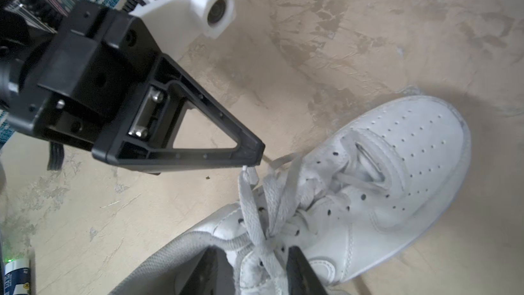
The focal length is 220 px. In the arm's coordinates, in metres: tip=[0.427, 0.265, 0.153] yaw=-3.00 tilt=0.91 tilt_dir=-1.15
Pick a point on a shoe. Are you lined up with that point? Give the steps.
Shoe: at (348, 202)
Where the gripper would land if it went straight down: (267, 256)
Gap right in the image ≈ 0.048 m
Gap up in the image ≈ 0.029 m
Image right, in the arm's axes = (cos(yaw), sin(yaw)) = (cos(-3.00), sin(-3.00)) = (-0.990, -0.141)
Image up, in the arm's axes = (-sin(yaw), cos(yaw)) = (0.141, -0.990)
Move = gap right × image right + gap up × image up = 0.048 × (-0.990, -0.141) + 0.029 × (0.141, -0.990) = (-0.043, -0.035) m
New position = tip + move = (0.427, 0.265) + (-0.043, -0.035) = (0.384, 0.230) m
Distance to move = √((-0.043)² + (-0.035)²) = 0.055 m
Lined up (within 0.02 m)? 0.055 ≥ 0.02, so no
